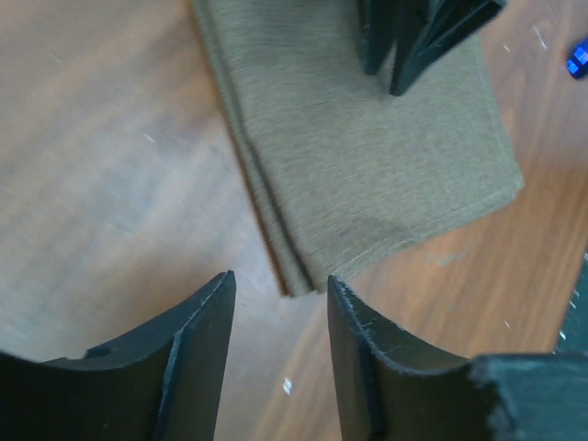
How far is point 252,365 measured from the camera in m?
0.21

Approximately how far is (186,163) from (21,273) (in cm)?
9.6

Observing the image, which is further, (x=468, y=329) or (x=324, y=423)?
(x=468, y=329)

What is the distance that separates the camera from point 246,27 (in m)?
0.23

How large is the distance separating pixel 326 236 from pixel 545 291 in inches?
9.64

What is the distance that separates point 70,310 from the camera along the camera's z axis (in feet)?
0.58

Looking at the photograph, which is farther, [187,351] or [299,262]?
[299,262]

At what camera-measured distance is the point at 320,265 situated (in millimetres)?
233

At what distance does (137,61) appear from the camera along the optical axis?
0.20m

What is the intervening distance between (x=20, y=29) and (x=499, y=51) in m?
0.37

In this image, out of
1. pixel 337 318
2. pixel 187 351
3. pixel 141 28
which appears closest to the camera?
pixel 187 351

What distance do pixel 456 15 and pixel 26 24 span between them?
229mm

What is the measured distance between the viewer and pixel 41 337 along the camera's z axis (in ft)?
0.56

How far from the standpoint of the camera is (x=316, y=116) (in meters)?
0.24

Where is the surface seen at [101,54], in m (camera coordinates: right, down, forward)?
(-0.107, -0.091, 0.191)

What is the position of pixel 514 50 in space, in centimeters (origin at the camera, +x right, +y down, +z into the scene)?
(21.0, -17.0, 34.8)

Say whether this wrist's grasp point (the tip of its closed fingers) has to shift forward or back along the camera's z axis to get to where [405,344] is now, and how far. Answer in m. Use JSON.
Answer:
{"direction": "back", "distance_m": 0.069}

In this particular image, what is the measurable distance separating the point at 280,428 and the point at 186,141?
181mm

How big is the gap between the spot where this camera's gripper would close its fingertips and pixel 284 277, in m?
0.08

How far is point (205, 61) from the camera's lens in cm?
21.5

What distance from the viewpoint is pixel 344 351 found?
97 mm

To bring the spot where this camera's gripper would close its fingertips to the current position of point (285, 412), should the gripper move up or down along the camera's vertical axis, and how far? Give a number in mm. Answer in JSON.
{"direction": "down", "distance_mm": 91}

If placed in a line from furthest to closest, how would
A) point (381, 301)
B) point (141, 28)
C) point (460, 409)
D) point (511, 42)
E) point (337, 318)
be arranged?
point (511, 42), point (381, 301), point (141, 28), point (337, 318), point (460, 409)

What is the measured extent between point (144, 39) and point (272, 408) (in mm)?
228

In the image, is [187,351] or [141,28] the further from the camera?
[141,28]

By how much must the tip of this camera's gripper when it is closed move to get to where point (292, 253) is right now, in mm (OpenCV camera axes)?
(3, -6, 81)

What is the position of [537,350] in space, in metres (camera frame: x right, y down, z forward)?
(0.218, 0.117, 0.325)
